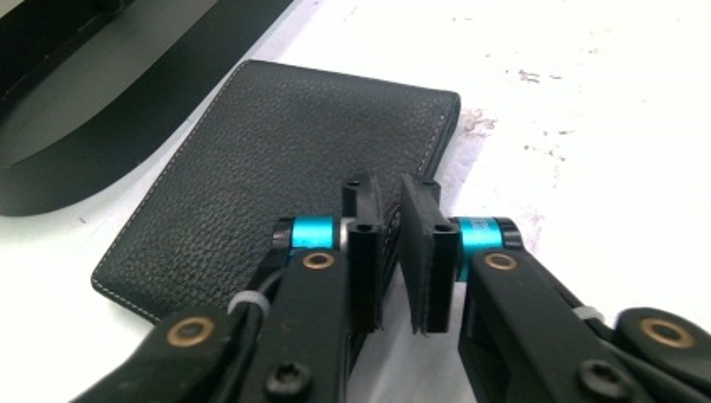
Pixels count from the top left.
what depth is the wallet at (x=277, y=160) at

4.8 inches

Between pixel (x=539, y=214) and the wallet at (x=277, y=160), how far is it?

3.4 inches

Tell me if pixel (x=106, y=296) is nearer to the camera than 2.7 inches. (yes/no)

no

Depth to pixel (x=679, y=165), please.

4.5 inches

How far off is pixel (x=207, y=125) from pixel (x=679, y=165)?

6.5 inches

